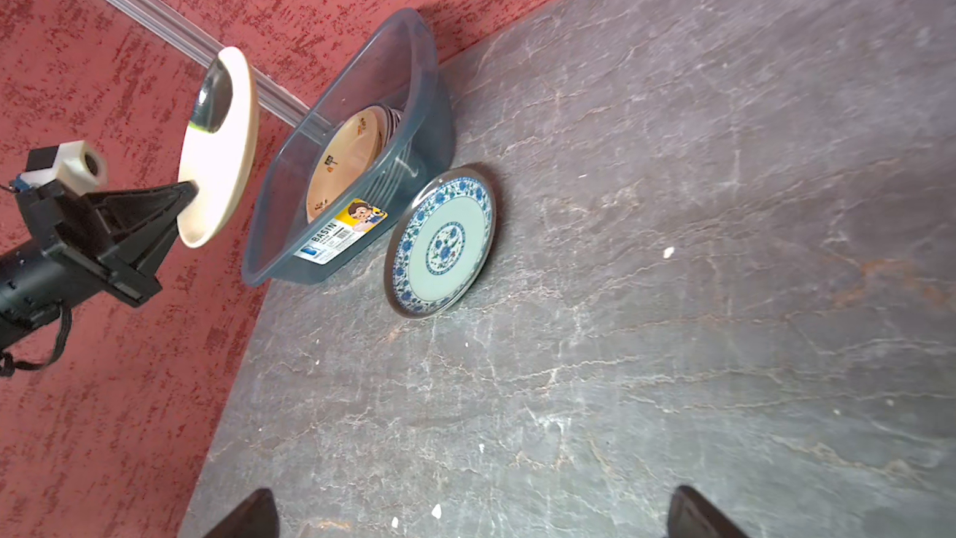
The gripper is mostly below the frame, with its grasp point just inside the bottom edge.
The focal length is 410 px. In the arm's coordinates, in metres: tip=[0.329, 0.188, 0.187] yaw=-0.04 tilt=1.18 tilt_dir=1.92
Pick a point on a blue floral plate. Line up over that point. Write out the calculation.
Blue floral plate: at (442, 237)
Spot straight below the gripper: (698, 536)
Error right in the image ≈ -0.170 m
Error up in the image ≈ 0.252 m
Image right, in the arm's axes = (cos(yaw), sin(yaw)) = (cos(-0.04), sin(-0.04)) = (0.999, -0.040)
Image up, in the arm's axes = (-sin(yaw), cos(yaw)) = (0.040, 0.999)
Move = error right × image right + error up × image up = -0.170 × (0.999, -0.040) + 0.252 × (0.040, 0.999) = (-0.160, 0.259) m
Goal = tip + move = (0.329, 0.188) + (-0.160, 0.259) = (0.169, 0.447) m
Length of the move = √((-0.160)² + 0.259²) = 0.304 m
Lined up before moving (within 0.02 m)? 0.304 ≥ 0.02, so no
